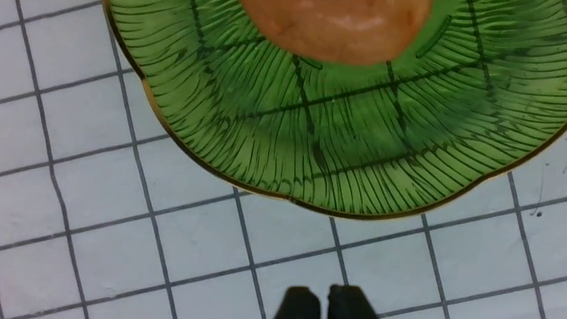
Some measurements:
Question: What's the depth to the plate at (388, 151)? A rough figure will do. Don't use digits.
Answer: thirteen inches

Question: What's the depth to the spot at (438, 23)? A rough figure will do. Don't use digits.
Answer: thirteen inches

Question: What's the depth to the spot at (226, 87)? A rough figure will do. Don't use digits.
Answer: thirteen inches

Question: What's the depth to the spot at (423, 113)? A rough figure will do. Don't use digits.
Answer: thirteen inches

